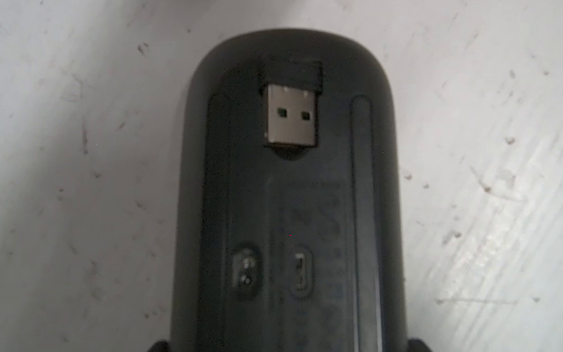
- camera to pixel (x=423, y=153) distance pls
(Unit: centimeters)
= 10.0
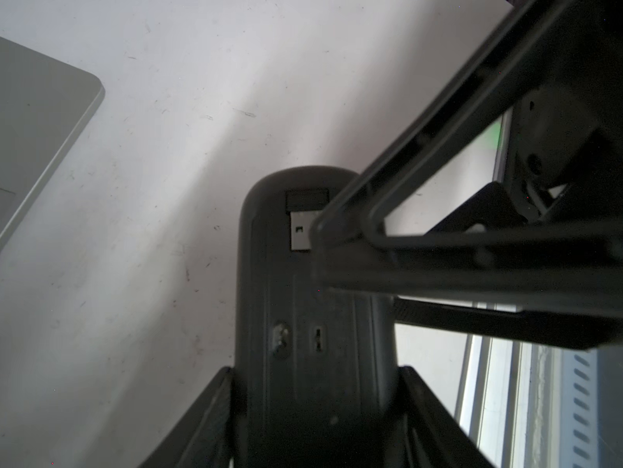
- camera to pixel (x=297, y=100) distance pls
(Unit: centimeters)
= 22.3
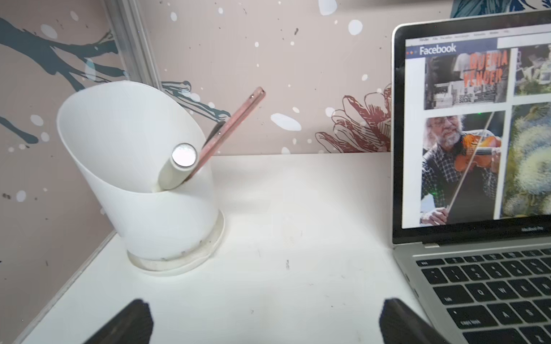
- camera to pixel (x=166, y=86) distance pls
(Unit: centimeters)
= 49.7
